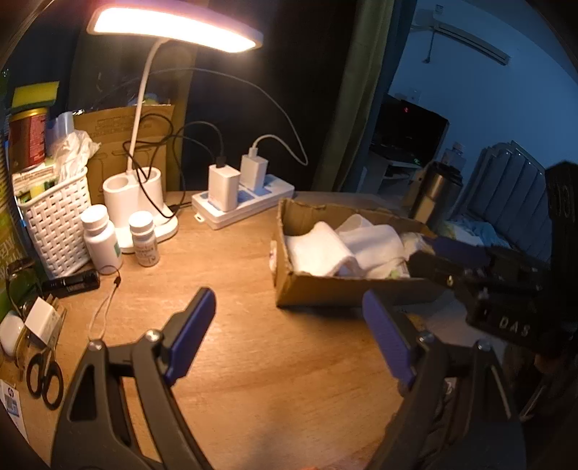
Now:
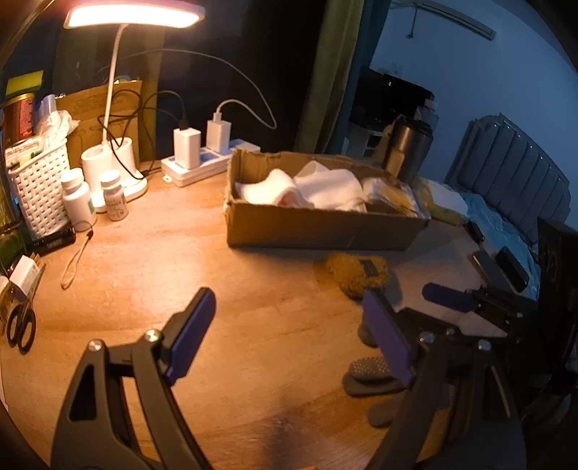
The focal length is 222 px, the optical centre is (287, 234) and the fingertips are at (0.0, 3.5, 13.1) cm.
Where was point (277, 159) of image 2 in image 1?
[322, 211]
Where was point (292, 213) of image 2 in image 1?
[350, 283]
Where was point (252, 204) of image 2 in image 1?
[314, 276]
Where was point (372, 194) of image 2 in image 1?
[414, 254]
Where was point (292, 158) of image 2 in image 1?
[336, 211]
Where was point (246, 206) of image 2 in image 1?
[308, 278]
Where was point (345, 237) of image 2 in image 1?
[390, 297]
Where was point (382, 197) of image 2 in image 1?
[423, 257]
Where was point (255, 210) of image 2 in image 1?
[316, 281]
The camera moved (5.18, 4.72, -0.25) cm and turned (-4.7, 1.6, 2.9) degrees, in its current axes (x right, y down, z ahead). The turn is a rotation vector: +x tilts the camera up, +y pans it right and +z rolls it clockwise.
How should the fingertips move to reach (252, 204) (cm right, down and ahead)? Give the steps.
Match in image 1: (314, 276)
Lens distortion: small
Without the rotation = (314, 276) rotated by (4.7, -1.6, -2.9) degrees = (309, 256)
Disparity in x = 309 - 252 = 57 px
Pixels from centre = 309 - 287 = 22 px
Depth = (focal length * move right - pixels from centre * move ahead) / disparity = (222 * 5.18 - 22 * (-0.25)) / 57 = (1149.96 - (-5.5)) / 57 = 1155.46 / 57 = 20.3 cm
Right of the camera = (x - centre x) * depth / focal length = (252 - 287) * 20.3 / 222 = -3.2 cm
Down from the camera = (y - centre y) * depth / focal length = (204 - 234) * 20.3 / 222 = -2.7 cm
From the fingertips = (right, down, depth) - fingertips = (-3.2, -2.7, 20.3) - (0.0, 3.5, 13.1) = (-3.2, -6.2, 7.2) cm
Is that point where the fingertips would close? no
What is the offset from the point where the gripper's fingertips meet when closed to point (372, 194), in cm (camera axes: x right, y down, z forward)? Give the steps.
Match in image 1: (414, 254)
Lens distortion: too large to triangulate
Depth ≈ 25.5 cm
Right of the camera ≈ 10.5 cm
Down from the camera ≈ -4.8 cm
From the fingertips = (right, down, depth) - fingertips = (10.5, -4.8, 25.5) - (0.0, 3.5, 13.1) = (10.5, -8.3, 12.4) cm
Is that point where the fingertips would close? no
